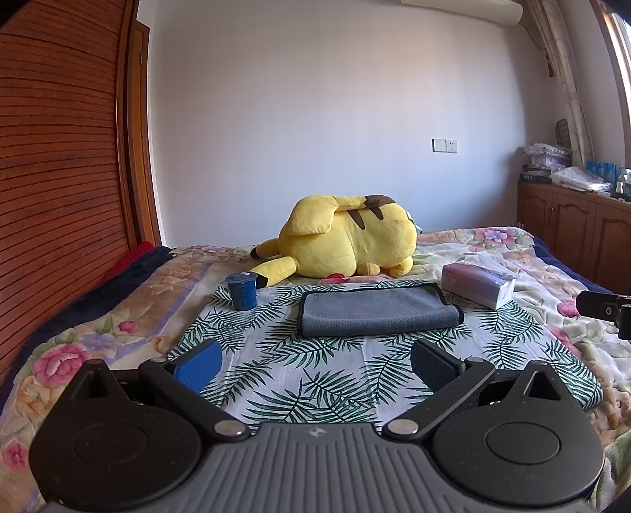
**Question:** how long the blue cup in real life
**Answer:** 0.075 meters

**Question:** The blue cup width?
**Answer:** 0.051 meters

**Question:** How far off is the yellow plush toy from whoever took this picture?
**Answer:** 0.717 meters

**Question:** How far is the grey towel from where the picture was taken?
**Answer:** 0.540 meters

